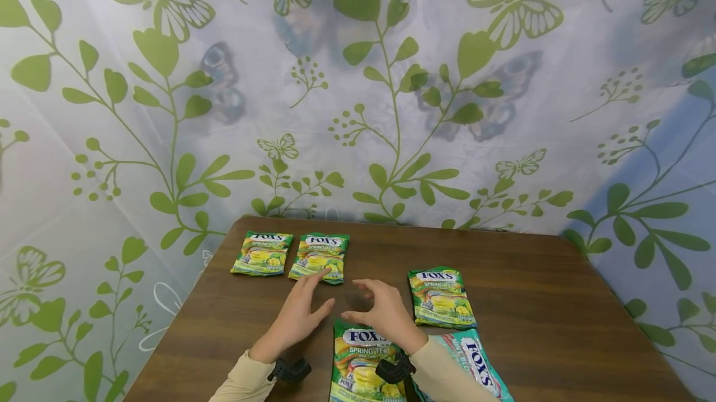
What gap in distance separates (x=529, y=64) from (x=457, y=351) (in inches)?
23.85

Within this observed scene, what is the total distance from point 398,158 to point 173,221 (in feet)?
1.922

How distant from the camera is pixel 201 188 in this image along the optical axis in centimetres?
70.8

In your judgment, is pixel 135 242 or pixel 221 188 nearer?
pixel 135 242

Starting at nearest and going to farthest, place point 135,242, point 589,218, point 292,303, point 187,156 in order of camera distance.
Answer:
point 292,303 < point 135,242 < point 187,156 < point 589,218

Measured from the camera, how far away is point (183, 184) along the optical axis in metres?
0.661

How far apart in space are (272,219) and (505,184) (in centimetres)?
67.7

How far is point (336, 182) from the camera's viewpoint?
2.472 feet

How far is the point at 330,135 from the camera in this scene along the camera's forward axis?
641mm

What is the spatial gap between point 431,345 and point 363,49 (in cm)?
58.4

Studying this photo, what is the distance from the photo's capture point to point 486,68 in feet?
1.595

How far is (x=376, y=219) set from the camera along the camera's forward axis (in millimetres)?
840

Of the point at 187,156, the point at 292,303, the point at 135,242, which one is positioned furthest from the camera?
the point at 187,156

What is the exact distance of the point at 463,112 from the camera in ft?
1.836

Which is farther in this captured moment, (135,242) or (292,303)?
(135,242)

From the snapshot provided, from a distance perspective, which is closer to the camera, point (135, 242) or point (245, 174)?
point (135, 242)

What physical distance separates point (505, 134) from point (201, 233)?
829 millimetres

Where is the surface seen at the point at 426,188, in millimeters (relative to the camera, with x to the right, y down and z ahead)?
(200, -41, 715)

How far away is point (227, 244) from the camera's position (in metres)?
0.720

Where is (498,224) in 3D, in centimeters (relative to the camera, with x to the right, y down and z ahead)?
(44.2, 7.8, 80.3)

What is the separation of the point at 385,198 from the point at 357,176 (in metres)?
0.113

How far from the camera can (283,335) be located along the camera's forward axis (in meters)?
0.418

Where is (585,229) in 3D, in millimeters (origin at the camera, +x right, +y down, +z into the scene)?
(657, 87, 742)
